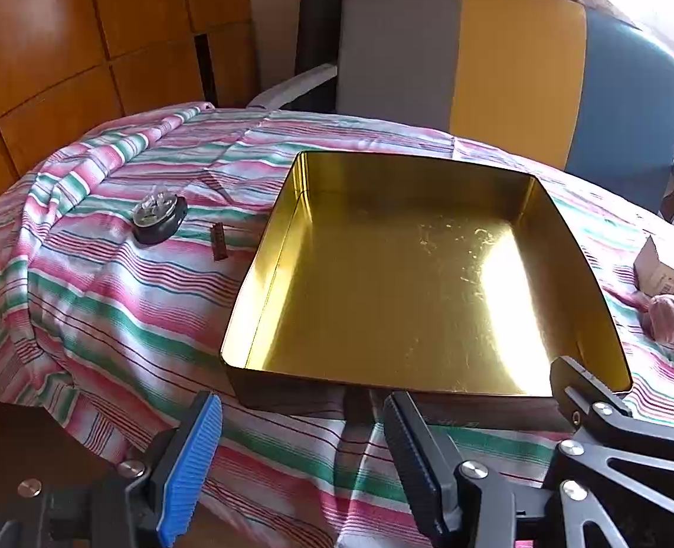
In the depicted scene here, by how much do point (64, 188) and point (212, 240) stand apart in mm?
291

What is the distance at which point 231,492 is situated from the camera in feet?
0.650

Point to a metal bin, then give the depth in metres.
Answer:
[418, 293], 0.303 metres

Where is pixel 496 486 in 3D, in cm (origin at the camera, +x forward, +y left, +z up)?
(6.5, -3.7, -4.6)

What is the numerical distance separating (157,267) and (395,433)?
0.308 m

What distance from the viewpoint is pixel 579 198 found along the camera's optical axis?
439 millimetres

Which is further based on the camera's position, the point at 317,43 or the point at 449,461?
the point at 317,43

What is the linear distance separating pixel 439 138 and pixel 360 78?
0.652 meters

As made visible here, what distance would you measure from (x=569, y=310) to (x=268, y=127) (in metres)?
0.520

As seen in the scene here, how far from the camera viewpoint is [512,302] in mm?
296

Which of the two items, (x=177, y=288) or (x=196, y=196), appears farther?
(x=196, y=196)

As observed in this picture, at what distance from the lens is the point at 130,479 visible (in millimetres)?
62

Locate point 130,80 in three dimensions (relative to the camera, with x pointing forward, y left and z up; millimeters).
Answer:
(845, 596, 599)

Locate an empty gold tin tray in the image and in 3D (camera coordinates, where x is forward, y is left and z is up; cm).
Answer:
[262,267], at (27.5, 5.7, 0.5)

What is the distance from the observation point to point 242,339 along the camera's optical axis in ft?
0.770

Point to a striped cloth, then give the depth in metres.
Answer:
(121, 315), 0.274 metres

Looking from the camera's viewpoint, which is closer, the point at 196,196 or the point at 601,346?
the point at 601,346

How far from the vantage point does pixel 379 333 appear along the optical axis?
0.899 ft

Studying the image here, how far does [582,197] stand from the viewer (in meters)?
0.443

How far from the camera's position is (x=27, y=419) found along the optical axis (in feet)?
2.649
